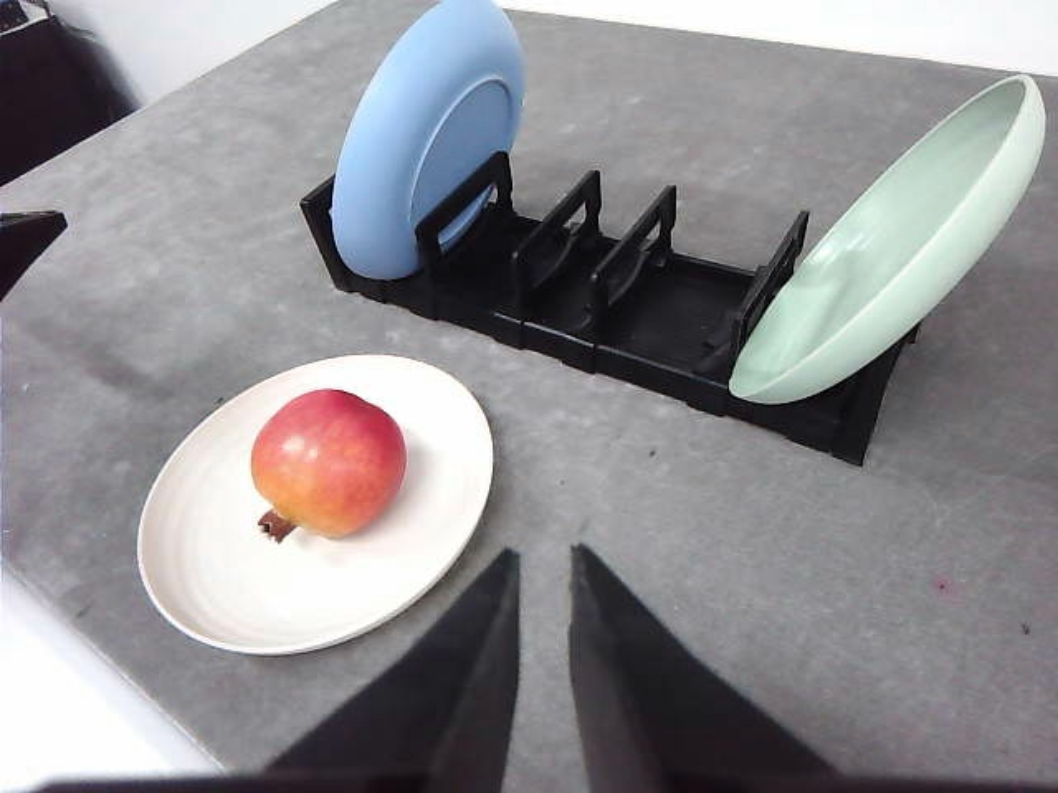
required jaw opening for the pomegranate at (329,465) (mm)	80
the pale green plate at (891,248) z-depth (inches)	16.9
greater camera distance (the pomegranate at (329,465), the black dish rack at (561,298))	black dish rack
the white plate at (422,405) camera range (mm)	472
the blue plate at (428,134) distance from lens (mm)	444
